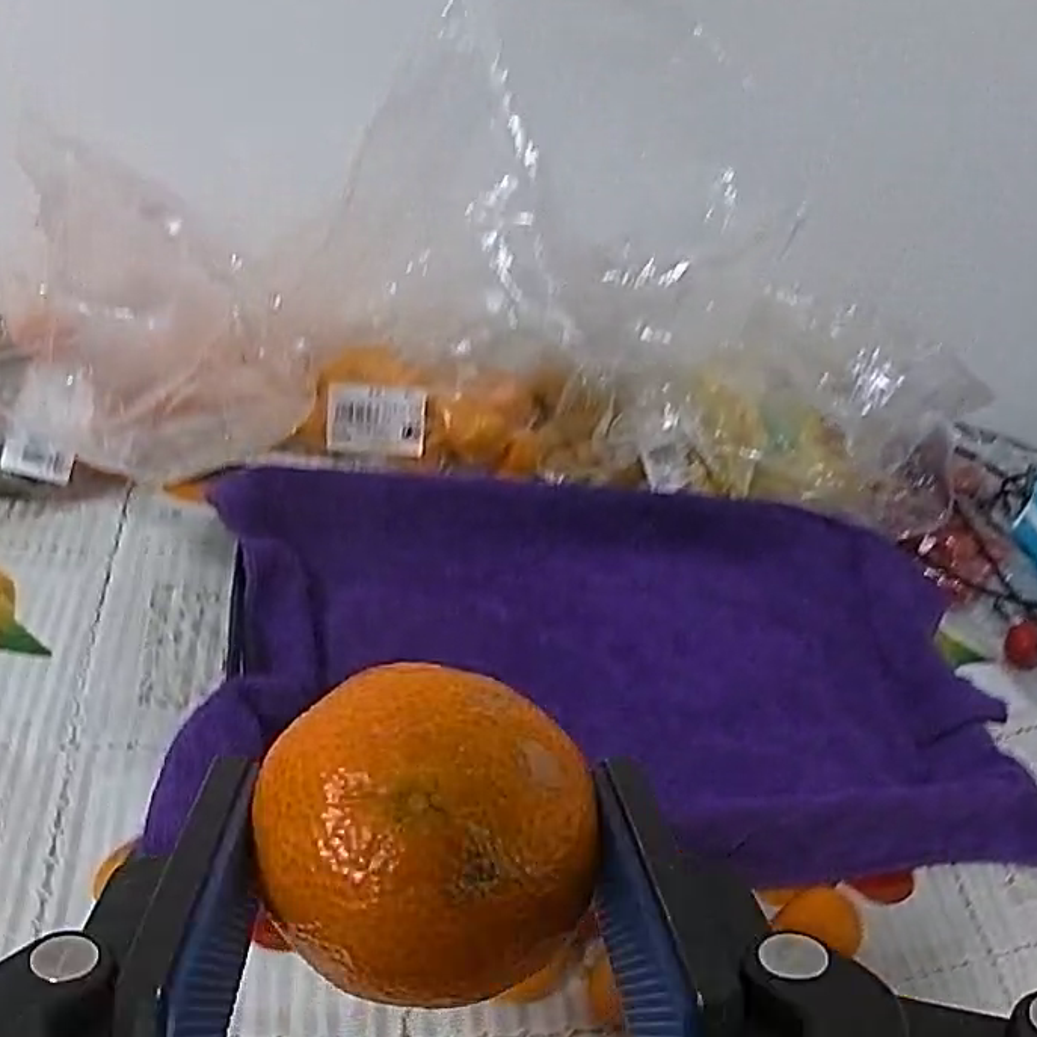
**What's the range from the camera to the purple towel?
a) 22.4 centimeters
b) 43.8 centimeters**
b

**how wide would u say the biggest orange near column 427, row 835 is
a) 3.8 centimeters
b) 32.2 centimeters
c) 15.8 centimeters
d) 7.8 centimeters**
a

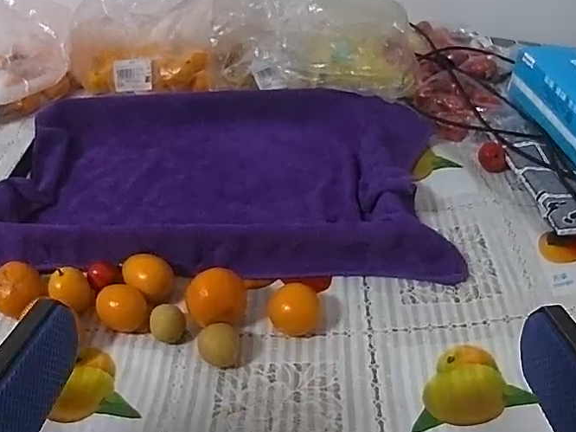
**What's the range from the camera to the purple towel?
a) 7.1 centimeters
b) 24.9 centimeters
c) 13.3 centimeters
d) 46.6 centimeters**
d

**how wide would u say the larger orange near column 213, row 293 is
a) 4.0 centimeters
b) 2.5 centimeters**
a

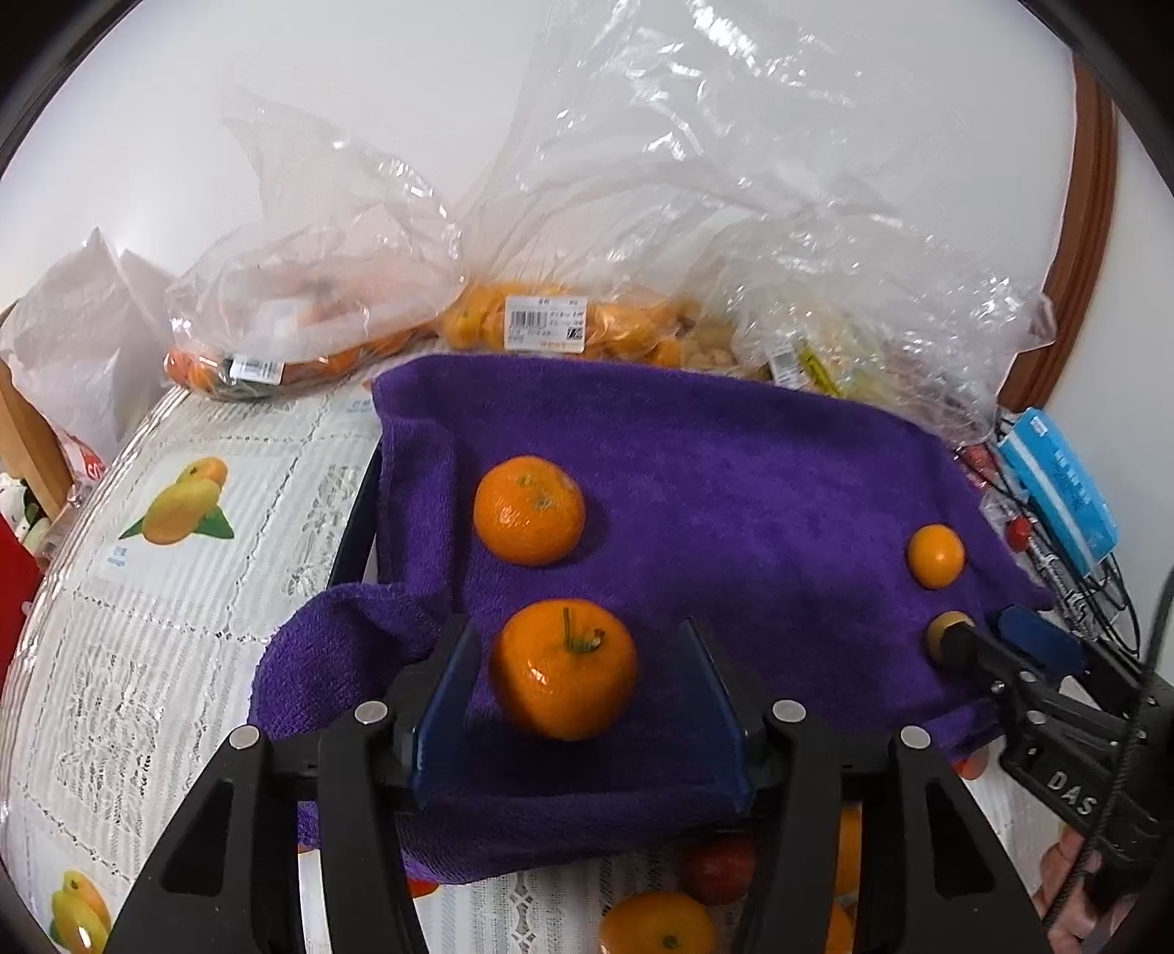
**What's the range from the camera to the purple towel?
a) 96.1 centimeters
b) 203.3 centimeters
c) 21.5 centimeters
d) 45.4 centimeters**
c

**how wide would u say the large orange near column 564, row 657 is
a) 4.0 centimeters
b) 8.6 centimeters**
a

